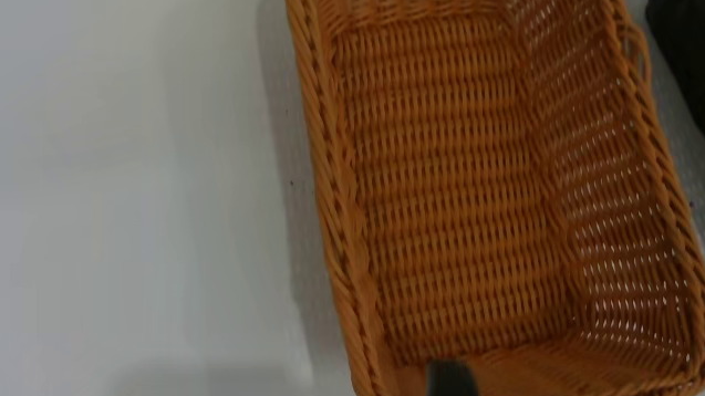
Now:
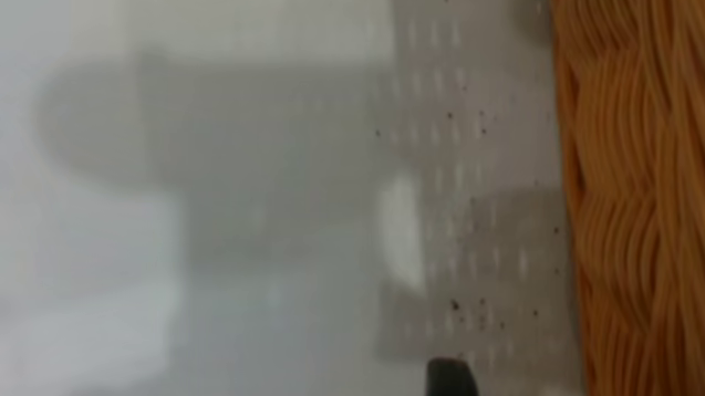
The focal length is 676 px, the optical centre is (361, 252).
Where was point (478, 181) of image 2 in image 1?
[298, 139]
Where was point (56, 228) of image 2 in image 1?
[136, 149]
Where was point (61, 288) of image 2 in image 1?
[137, 169]
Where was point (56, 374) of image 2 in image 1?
[133, 200]
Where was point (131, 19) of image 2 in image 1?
[167, 81]
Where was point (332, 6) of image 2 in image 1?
[240, 77]
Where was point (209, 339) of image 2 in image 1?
[190, 191]
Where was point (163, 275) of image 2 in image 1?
[174, 167]
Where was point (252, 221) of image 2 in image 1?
[208, 150]
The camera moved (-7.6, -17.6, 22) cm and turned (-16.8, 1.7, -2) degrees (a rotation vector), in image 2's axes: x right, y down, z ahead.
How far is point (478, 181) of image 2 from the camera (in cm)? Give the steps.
In image 1: (298, 139)
Lens distortion: small
With the camera's turn undone = (298, 139) rotated by (16.8, -1.7, 2) degrees = (278, -86)
Disparity in y = -86 - 181 = -267 px
Pixels from centre = -86 - 252 = -338 px
Depth = (focal length * move down - pixels from centre * move ahead) / disparity = (676 * (-17.6) - (-338) * 22) / (-267) = (-11897.6 - (-7436)) / (-267) = -4461.6 / (-267) = 16.7 cm
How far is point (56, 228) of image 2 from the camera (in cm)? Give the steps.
In image 1: (136, 149)
Lens distortion: small
With the camera's turn undone = (136, 149) rotated by (16.8, -1.7, 2) degrees = (98, -82)
Disparity in y = -82 - 228 = -310 px
Pixels from centre = -82 - 252 = -334 px
Depth = (focal length * move down - pixels from centre * move ahead) / disparity = (676 * (-17.6) - (-334) * 22) / (-310) = (-11897.6 - (-7348)) / (-310) = -4549.6 / (-310) = 14.7 cm
